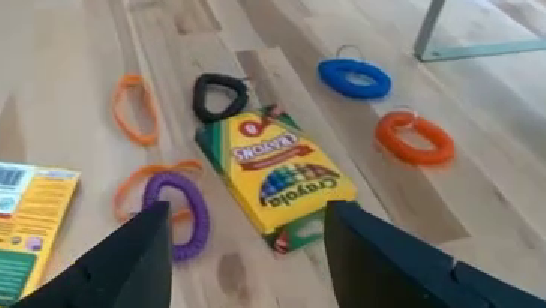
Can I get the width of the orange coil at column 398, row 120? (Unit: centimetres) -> 5.7 cm
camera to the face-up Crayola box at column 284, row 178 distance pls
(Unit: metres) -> 0.321 m
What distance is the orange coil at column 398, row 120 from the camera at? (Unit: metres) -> 0.372 m
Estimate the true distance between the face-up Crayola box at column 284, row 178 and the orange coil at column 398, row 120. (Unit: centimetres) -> 11.4 cm
